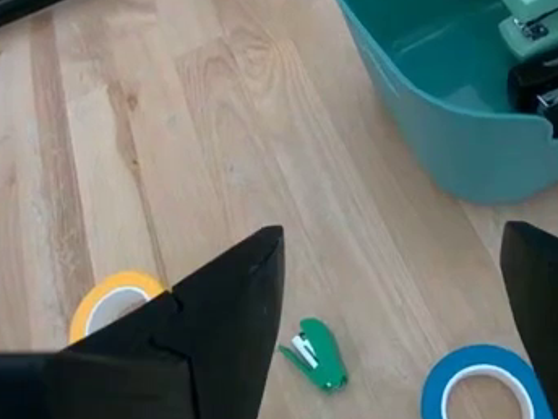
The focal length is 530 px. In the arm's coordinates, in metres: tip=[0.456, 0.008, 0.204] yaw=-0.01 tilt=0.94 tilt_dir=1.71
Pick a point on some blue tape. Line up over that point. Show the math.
Blue tape: pixel (474, 361)
Going straight down, the gripper lands at: (437, 383)
Gap right in the image: about 0.019 m
Gap up in the image: about 0.010 m
Image right, in the arm's axes = (cos(yaw), sin(yaw)) = (cos(-0.01), sin(-0.01)) = (1.000, -0.010)
Image up, in the arm's axes = (-sin(yaw), cos(yaw)) = (0.010, 1.000)
Move = gap right * image right + gap up * image up = 0.019 * (1.000, -0.010) + 0.010 * (0.010, 1.000) = (0.019, 0.010) m
Target = tip + move = (0.456, 0.008) + (0.019, 0.010) = (0.475, 0.018) m
Length of the move = sqrt(0.019^2 + 0.010^2) = 0.021 m
Lined up already (within 0.02 m)? 0.021 >= 0.02, so no
